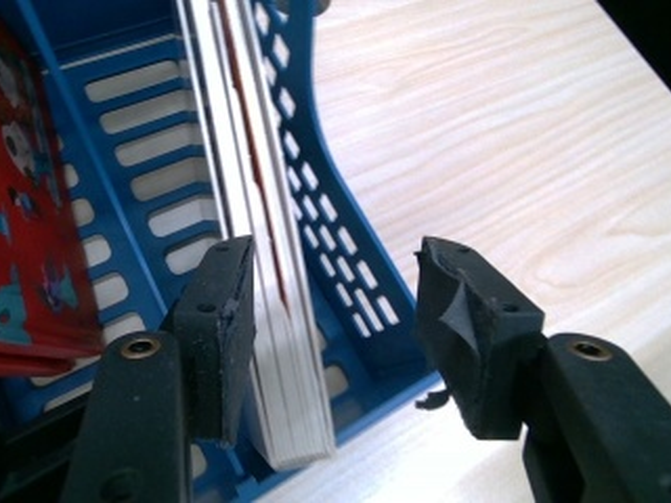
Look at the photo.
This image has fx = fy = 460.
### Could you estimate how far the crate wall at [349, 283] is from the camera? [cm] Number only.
21.9

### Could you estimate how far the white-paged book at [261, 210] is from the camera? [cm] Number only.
12.3

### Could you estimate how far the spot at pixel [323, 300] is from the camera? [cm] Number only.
25.7

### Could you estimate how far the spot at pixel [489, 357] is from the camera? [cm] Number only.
7.8

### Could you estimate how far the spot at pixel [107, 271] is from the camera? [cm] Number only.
23.2

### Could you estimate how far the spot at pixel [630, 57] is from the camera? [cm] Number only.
39.0

